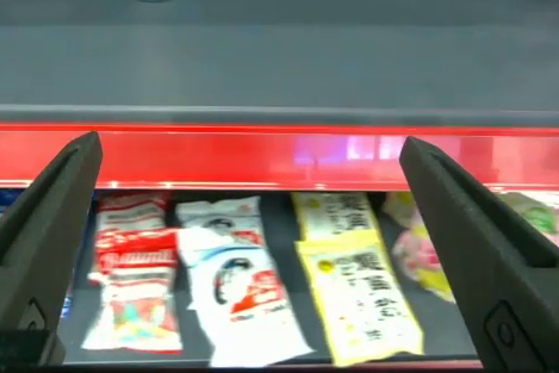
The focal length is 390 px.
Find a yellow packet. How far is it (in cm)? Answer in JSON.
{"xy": [372, 329], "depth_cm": 50.6}
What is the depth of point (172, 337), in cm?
50.3
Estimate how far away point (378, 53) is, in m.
0.276
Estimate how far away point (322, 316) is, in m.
0.528
